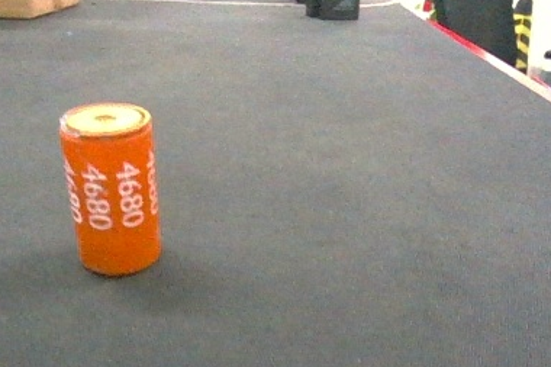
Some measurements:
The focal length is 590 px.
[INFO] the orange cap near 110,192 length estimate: 3.6 in
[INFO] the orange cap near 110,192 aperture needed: 1.8 in
